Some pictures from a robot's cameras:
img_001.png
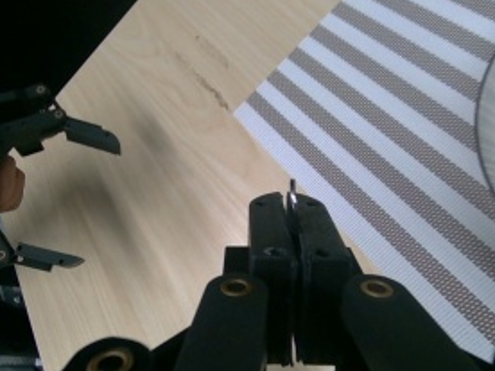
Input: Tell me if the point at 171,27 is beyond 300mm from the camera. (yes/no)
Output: Yes
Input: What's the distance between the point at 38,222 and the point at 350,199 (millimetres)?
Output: Approximately 310mm
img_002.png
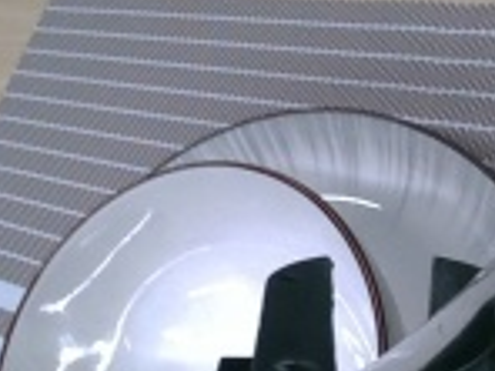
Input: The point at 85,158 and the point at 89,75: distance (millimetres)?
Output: Approximately 46mm
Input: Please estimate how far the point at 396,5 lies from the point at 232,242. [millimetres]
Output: Approximately 136mm
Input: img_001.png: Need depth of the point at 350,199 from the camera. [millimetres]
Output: Approximately 241mm
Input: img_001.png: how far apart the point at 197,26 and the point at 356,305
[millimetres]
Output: Approximately 346mm
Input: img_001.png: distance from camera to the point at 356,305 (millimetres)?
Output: Approximately 67mm
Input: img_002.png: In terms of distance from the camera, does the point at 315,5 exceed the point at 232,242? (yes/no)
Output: Yes
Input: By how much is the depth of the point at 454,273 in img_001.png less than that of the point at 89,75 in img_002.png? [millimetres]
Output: 156mm
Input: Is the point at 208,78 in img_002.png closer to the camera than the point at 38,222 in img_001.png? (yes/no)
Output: Yes
